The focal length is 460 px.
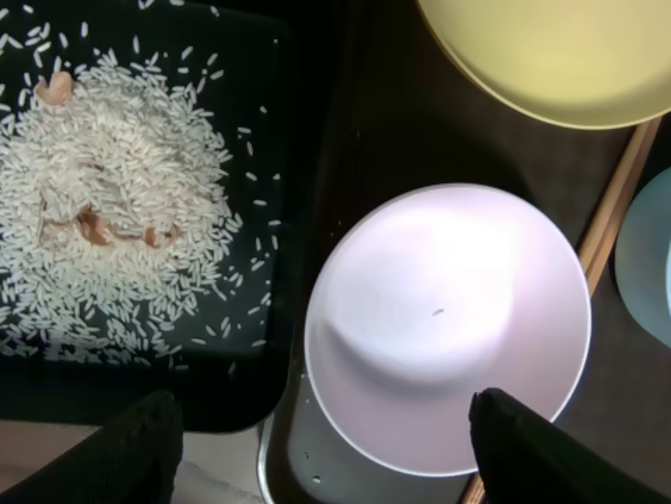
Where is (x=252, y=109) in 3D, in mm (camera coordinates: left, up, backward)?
(38, 64, -205)

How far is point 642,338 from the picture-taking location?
0.25 meters

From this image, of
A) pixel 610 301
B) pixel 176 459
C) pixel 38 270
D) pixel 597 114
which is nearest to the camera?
pixel 176 459

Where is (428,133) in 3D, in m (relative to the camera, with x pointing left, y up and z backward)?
(-0.044, 0.057, -0.219)

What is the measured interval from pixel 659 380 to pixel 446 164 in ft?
0.57

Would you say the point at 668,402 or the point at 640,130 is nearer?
the point at 640,130

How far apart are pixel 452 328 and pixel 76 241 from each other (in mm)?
181

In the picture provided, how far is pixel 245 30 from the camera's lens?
20.1 cm

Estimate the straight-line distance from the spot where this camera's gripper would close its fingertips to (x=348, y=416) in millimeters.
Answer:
110

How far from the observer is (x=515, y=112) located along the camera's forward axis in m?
0.23

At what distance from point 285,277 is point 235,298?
0.03 meters

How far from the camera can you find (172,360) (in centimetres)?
21.2

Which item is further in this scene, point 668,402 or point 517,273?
point 668,402

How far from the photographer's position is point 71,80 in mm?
191

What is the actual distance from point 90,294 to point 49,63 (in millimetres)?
101

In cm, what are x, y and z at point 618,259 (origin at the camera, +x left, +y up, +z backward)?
(-14.4, -0.4, -23.3)

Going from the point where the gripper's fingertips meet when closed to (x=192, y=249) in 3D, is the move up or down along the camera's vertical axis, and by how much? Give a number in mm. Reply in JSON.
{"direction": "up", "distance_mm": 35}

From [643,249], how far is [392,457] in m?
0.15

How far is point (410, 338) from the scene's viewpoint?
0.23 metres

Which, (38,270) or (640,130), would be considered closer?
(38,270)

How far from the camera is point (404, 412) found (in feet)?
0.72

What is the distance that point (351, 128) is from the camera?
0.701ft

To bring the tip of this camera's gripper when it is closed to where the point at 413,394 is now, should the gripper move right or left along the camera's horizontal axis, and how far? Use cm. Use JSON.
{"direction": "right", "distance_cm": 4.2}

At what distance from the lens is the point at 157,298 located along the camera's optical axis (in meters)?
0.21

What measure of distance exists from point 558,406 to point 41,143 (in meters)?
0.25

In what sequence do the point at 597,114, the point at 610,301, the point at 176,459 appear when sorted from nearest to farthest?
1. the point at 176,459
2. the point at 597,114
3. the point at 610,301

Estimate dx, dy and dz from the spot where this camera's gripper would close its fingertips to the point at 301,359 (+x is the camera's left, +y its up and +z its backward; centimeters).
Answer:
(1.3, -1.8, -12.5)
